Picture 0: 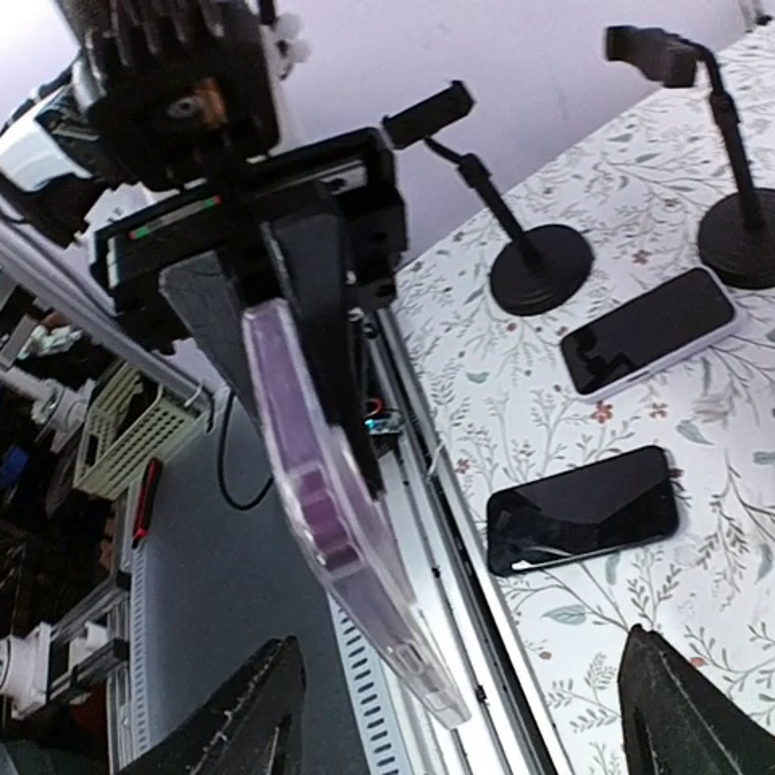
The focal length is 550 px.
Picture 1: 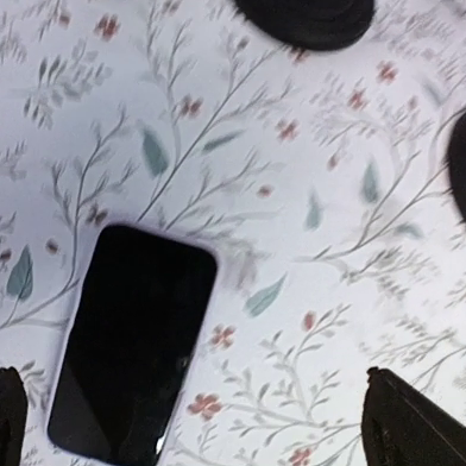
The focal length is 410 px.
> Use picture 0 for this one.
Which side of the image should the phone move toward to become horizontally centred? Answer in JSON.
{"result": "left"}
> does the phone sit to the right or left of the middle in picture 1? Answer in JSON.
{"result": "left"}
